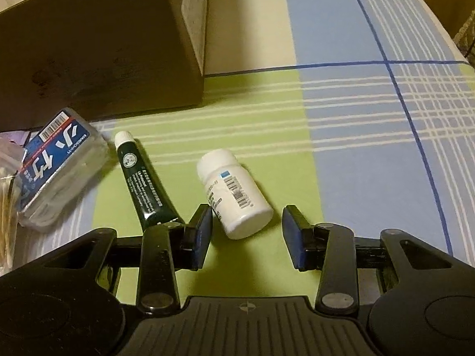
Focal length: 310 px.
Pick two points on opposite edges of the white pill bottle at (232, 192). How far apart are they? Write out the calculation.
Real span ≈ 5.4 cm
Edge pixels: (209, 151), (256, 233)
Span in the image = √((256 − 209)² + (233 − 151)²) = 95 px
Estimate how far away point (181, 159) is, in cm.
20.2
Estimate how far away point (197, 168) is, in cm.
18.4
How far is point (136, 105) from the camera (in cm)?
21.7
